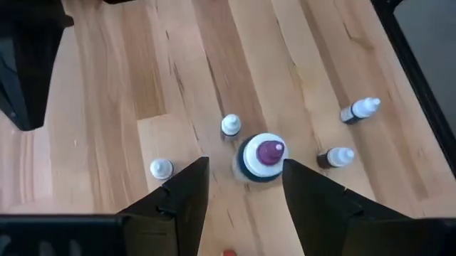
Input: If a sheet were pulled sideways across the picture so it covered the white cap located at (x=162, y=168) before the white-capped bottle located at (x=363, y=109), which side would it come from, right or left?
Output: left
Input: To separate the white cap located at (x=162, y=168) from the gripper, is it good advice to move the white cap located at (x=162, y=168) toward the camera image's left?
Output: yes
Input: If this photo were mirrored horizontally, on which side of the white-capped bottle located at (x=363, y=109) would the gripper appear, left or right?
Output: right
